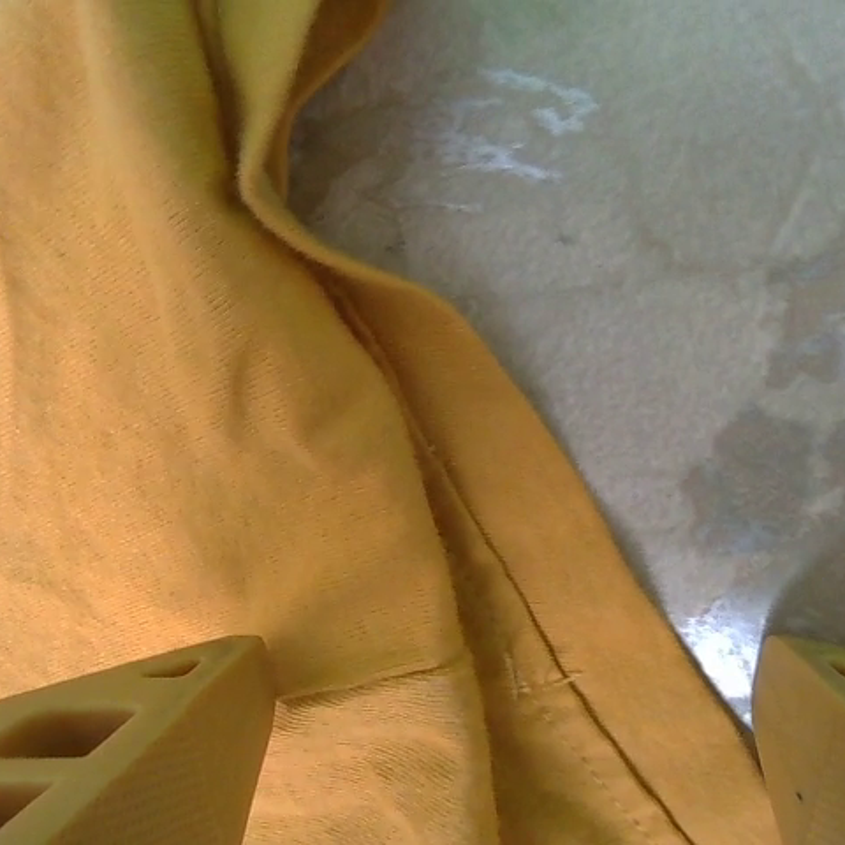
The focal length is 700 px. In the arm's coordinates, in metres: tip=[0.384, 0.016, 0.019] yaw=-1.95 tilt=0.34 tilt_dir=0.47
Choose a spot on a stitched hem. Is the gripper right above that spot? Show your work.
Stitched hem: at (530, 599)
Spot straight below the gripper: (526, 639)
Error right in the image ~ 0.000 m
Error up in the image ~ 0.006 m
Image right, in the arm's axes = (cos(yaw), sin(yaw)) = (cos(-1.95), sin(-1.95)) = (-0.370, -0.929)
Image up, in the arm's axes = (-sin(yaw), cos(yaw)) = (0.929, -0.370)
Move = error right * image right + error up * image up = 0.000 * (-0.370, -0.929) + 0.006 * (0.929, -0.370) = (0.006, -0.002) m
Goal = tip + move = (0.384, 0.016) + (0.006, -0.002) = (0.390, 0.014) m
Length of the move = sqrt(0.006**2 + (-0.002)**2) = 0.006 m
Lined up (within 0.02 m)? 0.006 < 0.02, so yes
